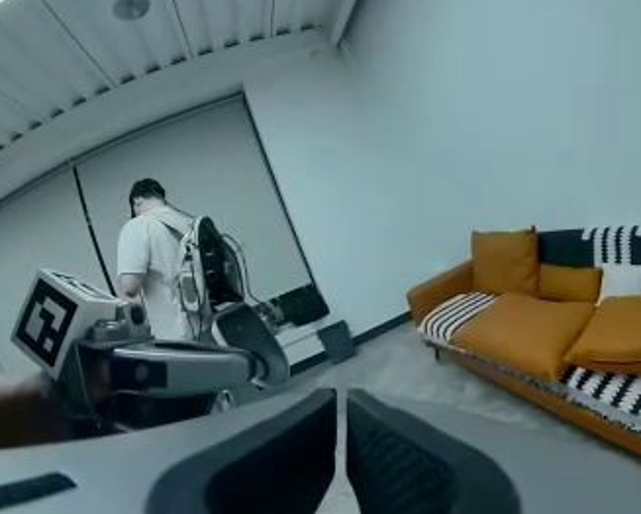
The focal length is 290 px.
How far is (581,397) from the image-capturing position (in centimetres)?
66.0

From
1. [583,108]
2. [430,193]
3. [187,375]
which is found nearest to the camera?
[187,375]

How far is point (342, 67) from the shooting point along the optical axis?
250.2 centimetres

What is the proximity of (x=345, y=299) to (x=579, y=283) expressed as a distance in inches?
71.58

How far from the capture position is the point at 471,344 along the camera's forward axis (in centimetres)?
111.9

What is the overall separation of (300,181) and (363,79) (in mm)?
1153

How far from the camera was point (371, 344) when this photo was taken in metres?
2.543

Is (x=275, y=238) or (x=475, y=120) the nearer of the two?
(x=475, y=120)

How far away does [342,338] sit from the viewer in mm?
2413

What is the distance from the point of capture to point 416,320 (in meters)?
1.760

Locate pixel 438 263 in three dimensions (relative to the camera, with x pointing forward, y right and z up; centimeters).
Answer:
(247.0, 103.0, -6.6)

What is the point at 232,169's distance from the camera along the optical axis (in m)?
2.538

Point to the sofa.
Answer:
(632, 326)

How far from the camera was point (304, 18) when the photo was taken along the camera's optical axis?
223.5cm

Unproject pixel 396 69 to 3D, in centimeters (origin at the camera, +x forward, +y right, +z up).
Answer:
(196.8, 57.1, 143.2)

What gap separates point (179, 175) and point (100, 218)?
83.0cm

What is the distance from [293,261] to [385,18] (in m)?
2.142

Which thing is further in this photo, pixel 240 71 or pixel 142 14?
pixel 240 71
